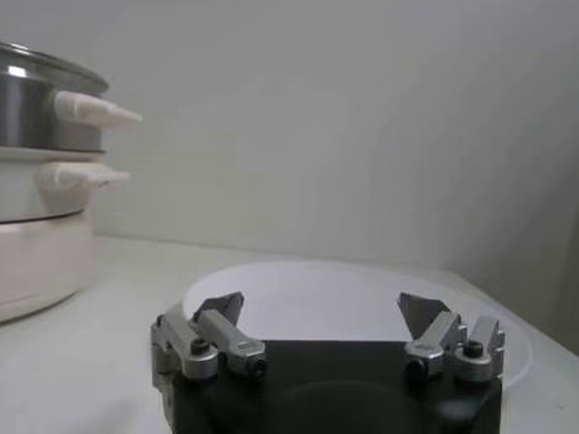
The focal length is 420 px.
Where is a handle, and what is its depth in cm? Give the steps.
Pixel: (81, 108)
Edge pixels: (54, 103), (139, 120)
Apparent size = sqrt((139 - 54)^2 + (120 - 103)^2) = 87 px
True size ≈ 7.4 cm
Distance from the camera = focal length * true size / apparent size = 420 * 7.4 / 87 = 35.7 cm
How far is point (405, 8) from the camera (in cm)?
66.4
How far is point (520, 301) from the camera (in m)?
0.752
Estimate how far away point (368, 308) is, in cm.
45.6
